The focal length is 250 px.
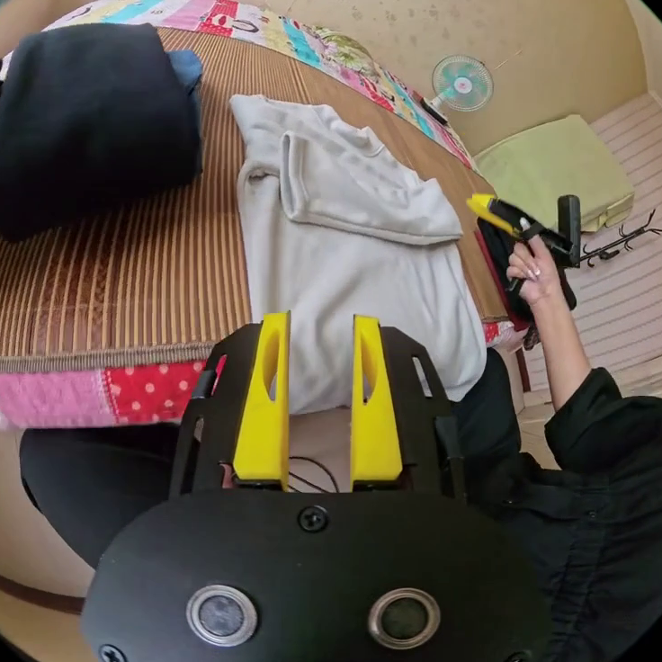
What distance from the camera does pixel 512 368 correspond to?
2016 mm

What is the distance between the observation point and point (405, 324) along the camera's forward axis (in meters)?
0.314

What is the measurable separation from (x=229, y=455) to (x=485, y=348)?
0.481m

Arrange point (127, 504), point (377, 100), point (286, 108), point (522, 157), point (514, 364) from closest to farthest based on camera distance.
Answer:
point (127, 504)
point (286, 108)
point (377, 100)
point (522, 157)
point (514, 364)

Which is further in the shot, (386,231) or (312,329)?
(386,231)

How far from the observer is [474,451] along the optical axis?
15.64 inches

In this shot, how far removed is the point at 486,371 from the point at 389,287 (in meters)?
0.349

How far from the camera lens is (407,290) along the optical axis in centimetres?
33.7

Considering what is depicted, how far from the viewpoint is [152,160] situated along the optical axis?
126 mm

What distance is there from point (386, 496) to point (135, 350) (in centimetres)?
18.2

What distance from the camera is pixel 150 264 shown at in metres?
0.170

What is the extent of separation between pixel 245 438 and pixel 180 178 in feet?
0.635

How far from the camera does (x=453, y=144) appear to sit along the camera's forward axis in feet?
3.176

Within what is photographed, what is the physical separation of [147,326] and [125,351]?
2.5 cm

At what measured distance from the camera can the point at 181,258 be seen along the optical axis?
185mm

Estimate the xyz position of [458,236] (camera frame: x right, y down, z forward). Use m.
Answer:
(0.258, -0.189, 0.454)

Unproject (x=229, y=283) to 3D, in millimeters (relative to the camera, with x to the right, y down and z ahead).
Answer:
(-86, -40, 203)

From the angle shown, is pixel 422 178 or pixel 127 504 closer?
pixel 127 504

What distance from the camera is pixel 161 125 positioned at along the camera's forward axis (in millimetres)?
113

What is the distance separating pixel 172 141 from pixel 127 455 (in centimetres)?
24.6

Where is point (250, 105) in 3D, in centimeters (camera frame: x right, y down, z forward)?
(-10.5, -29.7, 24.4)

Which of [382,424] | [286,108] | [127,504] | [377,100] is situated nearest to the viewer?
[382,424]

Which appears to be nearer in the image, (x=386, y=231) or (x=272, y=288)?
(x=272, y=288)
